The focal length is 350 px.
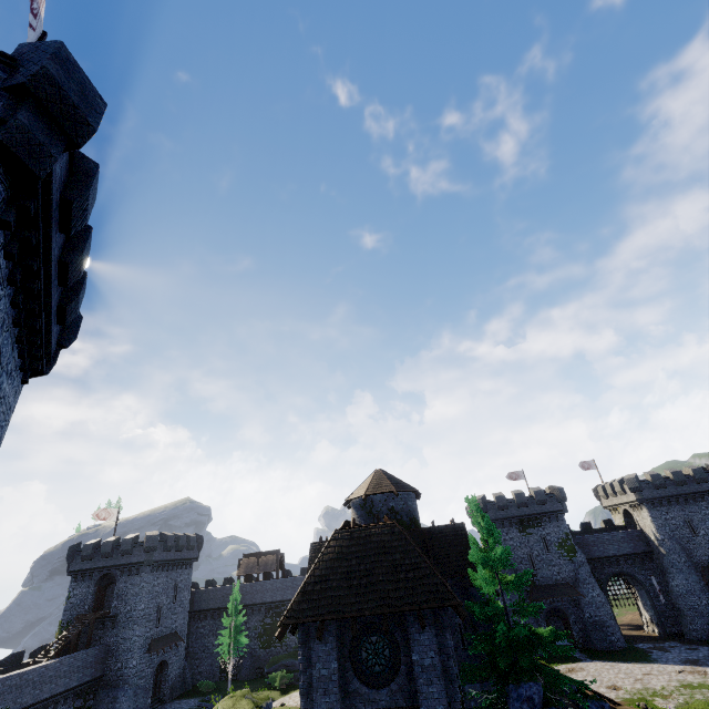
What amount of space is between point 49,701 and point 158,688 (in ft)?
42.8

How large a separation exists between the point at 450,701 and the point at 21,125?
20.2m

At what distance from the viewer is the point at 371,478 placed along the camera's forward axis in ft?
97.0

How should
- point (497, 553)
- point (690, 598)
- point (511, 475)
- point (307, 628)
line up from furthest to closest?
point (511, 475), point (690, 598), point (497, 553), point (307, 628)

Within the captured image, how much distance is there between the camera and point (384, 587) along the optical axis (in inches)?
568

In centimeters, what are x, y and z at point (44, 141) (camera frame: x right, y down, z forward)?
(-638, -440, 731)

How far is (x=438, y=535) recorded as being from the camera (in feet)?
86.7

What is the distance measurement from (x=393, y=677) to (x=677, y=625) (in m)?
51.2

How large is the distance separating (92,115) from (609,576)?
6339 cm

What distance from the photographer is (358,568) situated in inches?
603

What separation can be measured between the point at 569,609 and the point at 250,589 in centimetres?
4141

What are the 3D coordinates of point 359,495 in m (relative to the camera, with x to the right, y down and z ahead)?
(0.39, 11.08, 27.80)

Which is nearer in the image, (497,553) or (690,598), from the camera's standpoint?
(497,553)

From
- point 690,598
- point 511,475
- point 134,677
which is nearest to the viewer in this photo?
point 134,677

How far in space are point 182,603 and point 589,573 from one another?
51.7 m

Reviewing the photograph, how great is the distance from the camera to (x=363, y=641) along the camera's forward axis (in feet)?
46.1

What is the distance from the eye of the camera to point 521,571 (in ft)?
146

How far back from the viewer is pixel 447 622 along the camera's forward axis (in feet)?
44.7

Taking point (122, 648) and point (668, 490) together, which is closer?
point (122, 648)

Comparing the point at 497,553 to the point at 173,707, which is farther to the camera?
the point at 173,707

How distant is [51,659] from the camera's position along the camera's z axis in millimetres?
36094

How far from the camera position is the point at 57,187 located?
8.62m

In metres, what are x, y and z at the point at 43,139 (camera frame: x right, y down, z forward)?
(-6.39, -4.43, 7.29)
